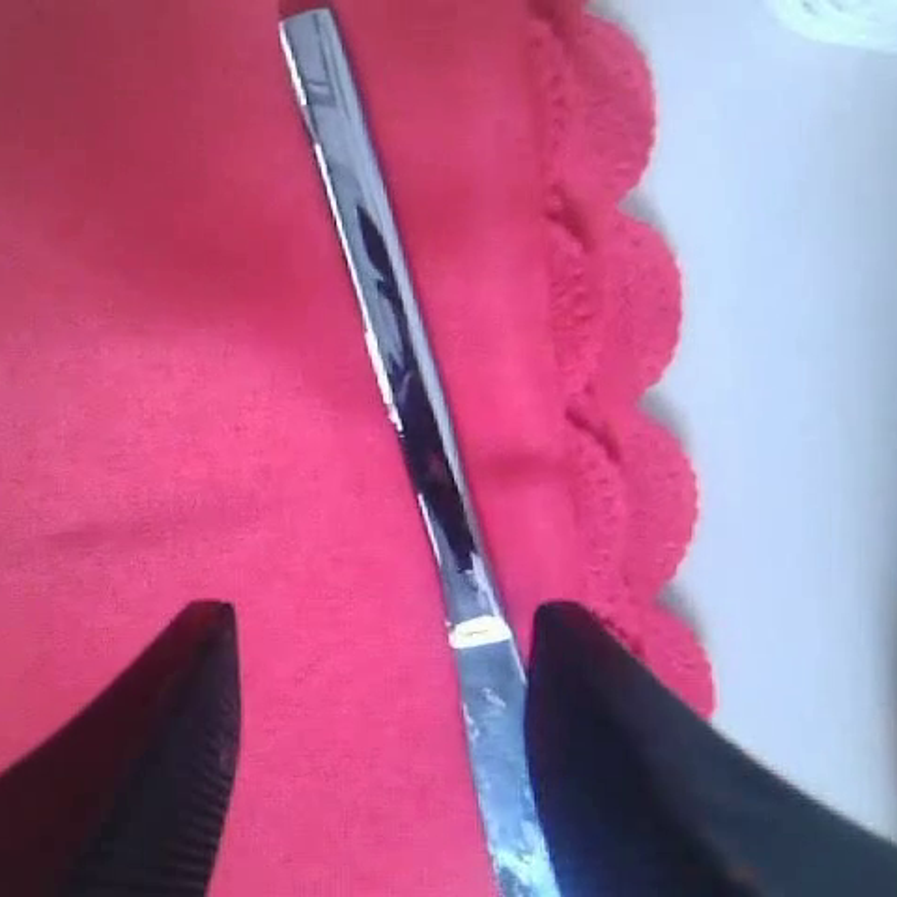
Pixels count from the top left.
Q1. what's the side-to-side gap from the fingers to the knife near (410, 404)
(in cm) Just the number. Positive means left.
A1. -0.5

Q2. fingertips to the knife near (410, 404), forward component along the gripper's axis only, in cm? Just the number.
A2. 5.2

